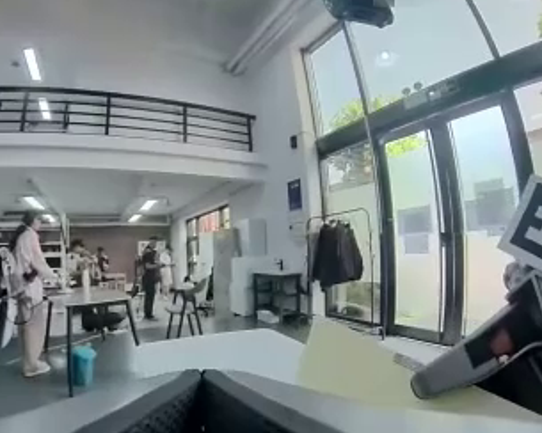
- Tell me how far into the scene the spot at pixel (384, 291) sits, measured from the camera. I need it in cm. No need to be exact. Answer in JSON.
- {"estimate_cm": 322}
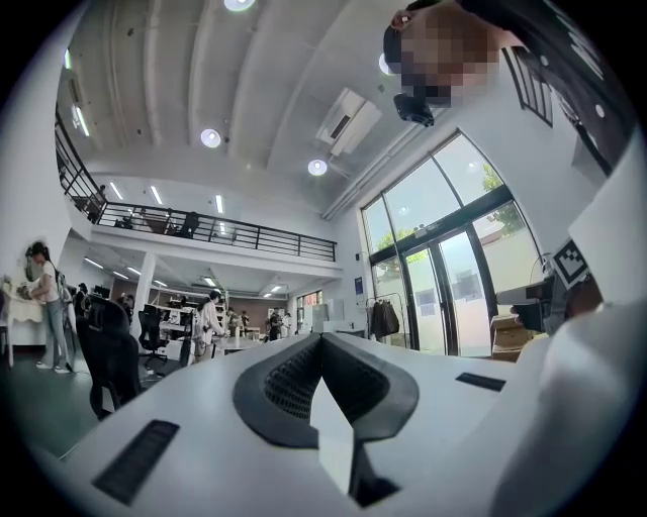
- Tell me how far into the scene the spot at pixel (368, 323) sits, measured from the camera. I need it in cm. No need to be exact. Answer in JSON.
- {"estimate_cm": 335}
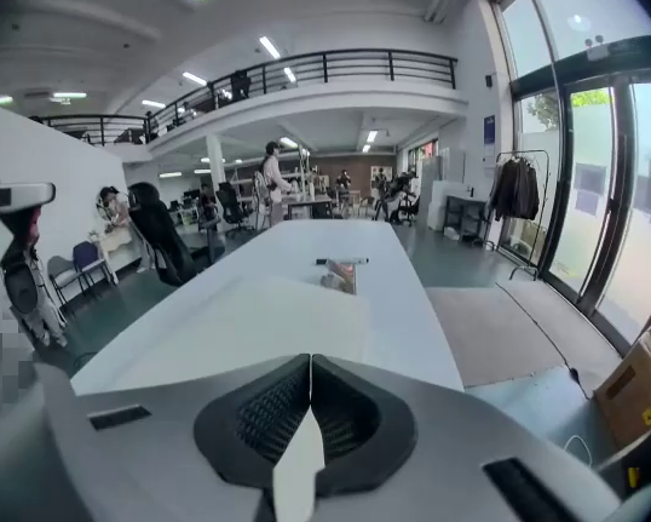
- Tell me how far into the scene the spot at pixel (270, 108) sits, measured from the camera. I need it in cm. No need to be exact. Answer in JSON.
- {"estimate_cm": 301}
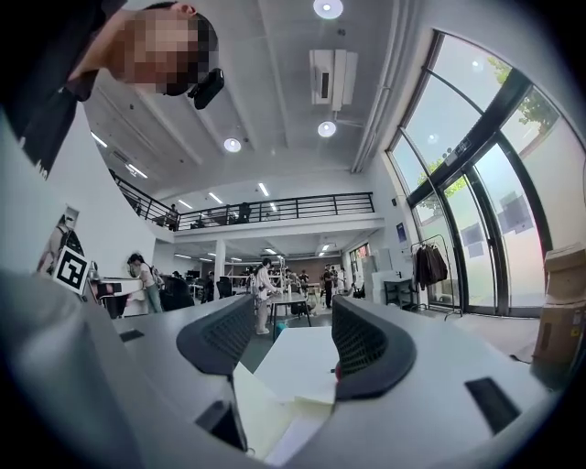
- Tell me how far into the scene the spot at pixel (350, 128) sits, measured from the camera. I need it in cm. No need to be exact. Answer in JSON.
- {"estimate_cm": 410}
